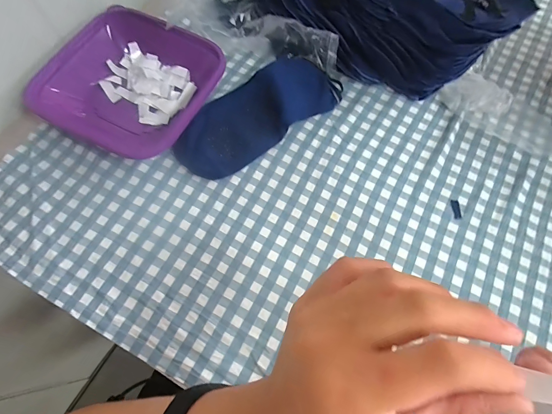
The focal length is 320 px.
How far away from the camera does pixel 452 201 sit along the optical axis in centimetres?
36.8

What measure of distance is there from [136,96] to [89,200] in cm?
14.8

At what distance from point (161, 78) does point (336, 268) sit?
1.176ft

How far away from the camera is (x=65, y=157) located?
377mm

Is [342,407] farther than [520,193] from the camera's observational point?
No

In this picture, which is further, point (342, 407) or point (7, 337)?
point (7, 337)

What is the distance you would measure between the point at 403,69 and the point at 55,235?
44.6cm

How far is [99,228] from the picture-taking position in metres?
0.346

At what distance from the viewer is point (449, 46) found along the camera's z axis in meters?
0.352

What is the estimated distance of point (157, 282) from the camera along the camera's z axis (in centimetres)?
32.6

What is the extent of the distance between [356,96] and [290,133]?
10.7 cm

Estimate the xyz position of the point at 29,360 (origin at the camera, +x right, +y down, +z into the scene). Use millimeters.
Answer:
(-502, 314, 646)

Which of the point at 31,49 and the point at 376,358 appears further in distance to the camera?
the point at 31,49

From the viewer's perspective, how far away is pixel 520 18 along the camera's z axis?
0.324 meters

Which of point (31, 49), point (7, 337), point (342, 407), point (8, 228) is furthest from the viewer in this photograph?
point (7, 337)

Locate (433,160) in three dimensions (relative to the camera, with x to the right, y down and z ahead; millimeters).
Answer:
(192, -57, 386)

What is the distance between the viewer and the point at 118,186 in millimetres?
364

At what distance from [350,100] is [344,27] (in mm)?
86

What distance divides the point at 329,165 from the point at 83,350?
0.777 metres

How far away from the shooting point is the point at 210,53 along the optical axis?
401 millimetres

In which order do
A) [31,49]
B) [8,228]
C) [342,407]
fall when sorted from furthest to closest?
[31,49] > [8,228] > [342,407]

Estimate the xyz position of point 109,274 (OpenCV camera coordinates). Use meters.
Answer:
(-0.171, 0.070, 0.327)

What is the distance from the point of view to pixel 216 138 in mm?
377
